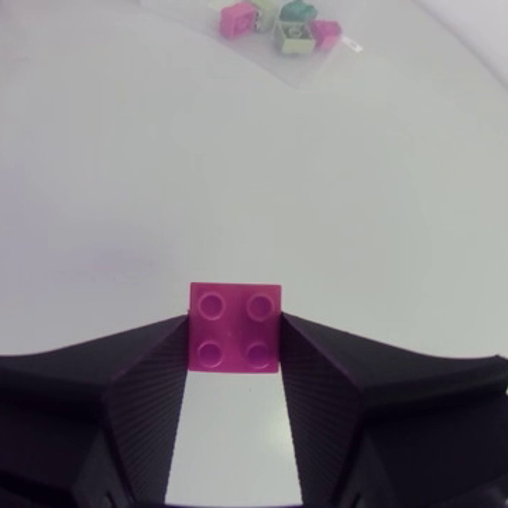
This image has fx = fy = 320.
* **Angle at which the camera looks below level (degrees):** 74
